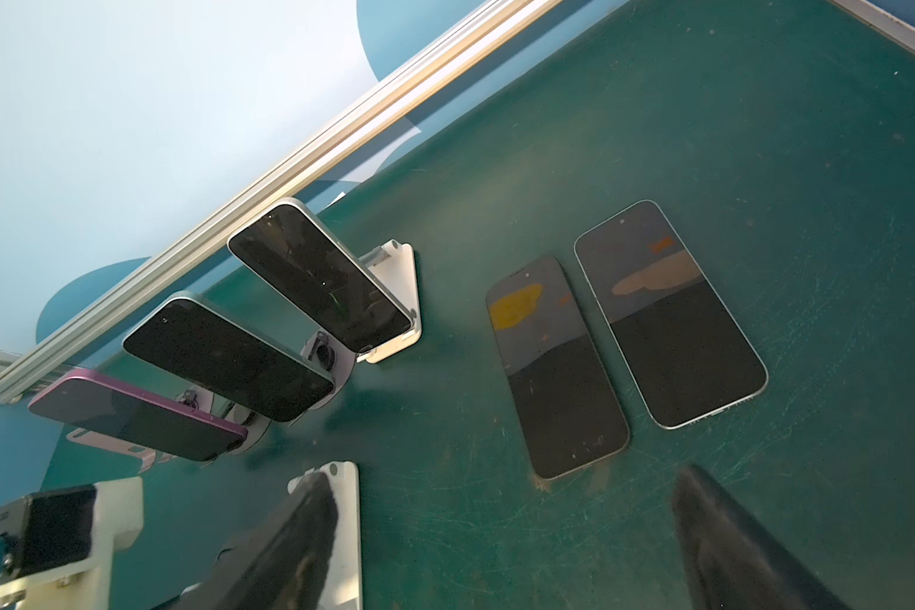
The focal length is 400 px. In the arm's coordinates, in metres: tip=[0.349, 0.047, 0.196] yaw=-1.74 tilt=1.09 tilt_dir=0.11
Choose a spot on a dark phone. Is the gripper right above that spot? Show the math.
Dark phone: at (189, 341)
Going straight down, the gripper lands at: (639, 510)
Gap right in the image: about -0.287 m
Gap up in the image: about 0.106 m
Image right, in the arm's axes = (cos(yaw), sin(yaw)) = (cos(-1.74), sin(-1.74)) = (-0.168, -0.986)
Image up, in the arm's axes = (-sin(yaw), cos(yaw)) = (0.986, -0.168)
Move = gap right * image right + gap up * image up = -0.287 * (-0.168, -0.986) + 0.106 * (0.986, -0.168) = (0.153, 0.265) m
Goal = tip + move = (0.349, 0.047) + (0.153, 0.265) = (0.502, 0.312) m
Distance to move = sqrt(0.153^2 + 0.265^2) = 0.306 m
Lined up (within 0.02 m)? 0.306 >= 0.02, so no
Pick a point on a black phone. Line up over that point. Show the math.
Black phone: at (573, 421)
Going straight down, the gripper lands at: (639, 510)
Gap right in the image: about -0.033 m
Gap up in the image: about 0.049 m
Image right, in the arm's axes = (cos(yaw), sin(yaw)) = (cos(-1.74), sin(-1.74)) = (-0.168, -0.986)
Image up, in the arm's axes = (-sin(yaw), cos(yaw)) = (0.986, -0.168)
Move = gap right * image right + gap up * image up = -0.033 * (-0.168, -0.986) + 0.049 * (0.986, -0.168) = (0.054, 0.024) m
Goal = tip + move = (0.349, 0.047) + (0.054, 0.024) = (0.403, 0.071) m
Distance to move = sqrt(0.054^2 + 0.024^2) = 0.059 m
Already lined up (within 0.02 m)? 0.059 >= 0.02, so no
